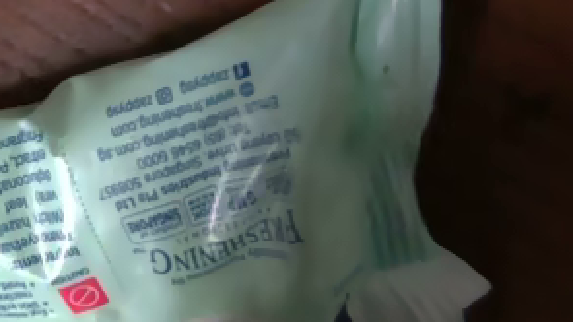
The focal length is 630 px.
The range from the camera to the spot at pixel (364, 191) is 8.7 cm.
The distance from the camera to the spot at pixel (257, 103) is 8.3 cm.
Along the camera's viewing axis, the spot at pixel (422, 68) is 8.6 cm out.
From the lens, the spot at pixel (193, 2) is about 9.1 cm away.
